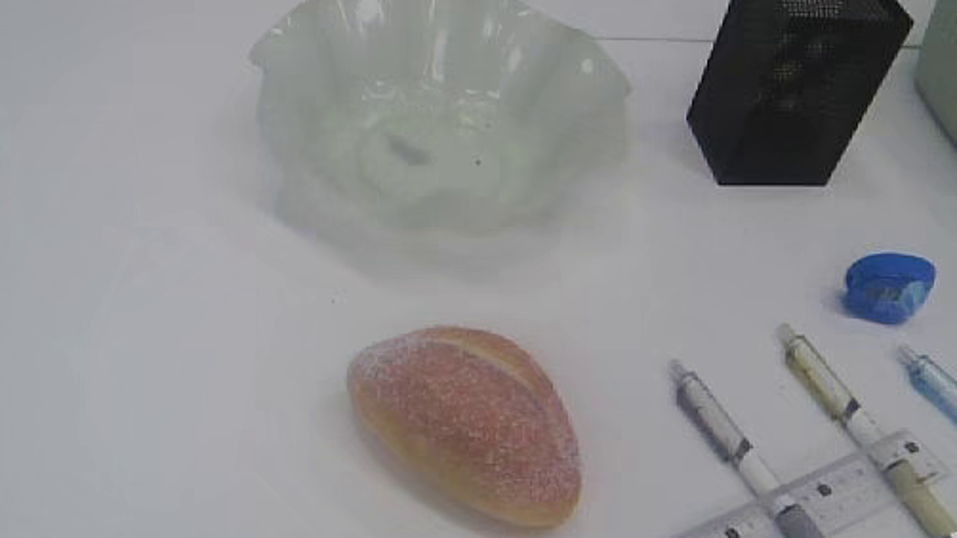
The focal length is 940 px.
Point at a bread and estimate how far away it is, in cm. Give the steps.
Position in the image: (468, 418)
Edge pixels: (370, 345), (578, 494)
Size in pixels = √((578 - 370)² + (494 - 345)²) = 256 px
Actual size ≈ 10.9 cm
Distance from the camera = focal length × actual size / size in pixels = 940 × 10.9 / 256 = 40.0 cm
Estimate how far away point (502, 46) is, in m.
0.59
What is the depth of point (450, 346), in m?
0.39
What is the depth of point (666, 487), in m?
0.43
